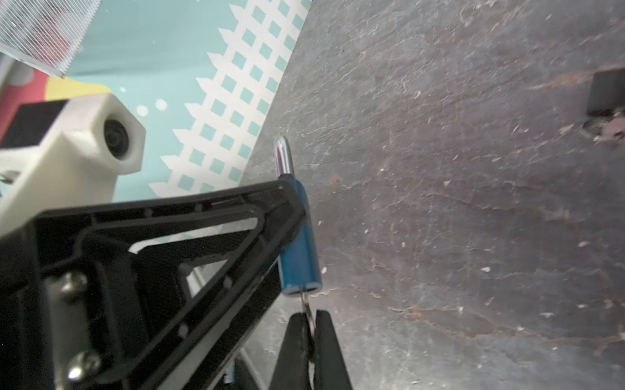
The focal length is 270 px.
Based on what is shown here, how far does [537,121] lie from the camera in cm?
21.0

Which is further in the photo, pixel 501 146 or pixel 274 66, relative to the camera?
pixel 274 66

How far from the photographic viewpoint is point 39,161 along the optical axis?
4.29 inches

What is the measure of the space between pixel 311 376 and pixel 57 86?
635mm

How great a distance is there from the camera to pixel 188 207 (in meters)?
0.091

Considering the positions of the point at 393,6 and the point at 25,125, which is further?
the point at 393,6

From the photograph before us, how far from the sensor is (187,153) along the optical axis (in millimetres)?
607

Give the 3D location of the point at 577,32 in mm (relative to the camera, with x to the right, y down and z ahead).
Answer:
(211, -121, 208)

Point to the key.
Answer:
(306, 301)

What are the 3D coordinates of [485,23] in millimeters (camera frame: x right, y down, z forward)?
(178, -166, 268)

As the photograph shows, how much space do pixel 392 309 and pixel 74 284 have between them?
0.779ft

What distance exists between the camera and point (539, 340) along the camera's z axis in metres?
0.177

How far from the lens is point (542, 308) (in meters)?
0.179

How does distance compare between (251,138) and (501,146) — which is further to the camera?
(251,138)

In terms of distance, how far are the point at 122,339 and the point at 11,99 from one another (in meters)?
0.600

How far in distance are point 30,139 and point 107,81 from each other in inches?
19.83

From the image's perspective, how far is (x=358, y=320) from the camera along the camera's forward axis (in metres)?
0.276

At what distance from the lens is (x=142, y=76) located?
1.740 ft
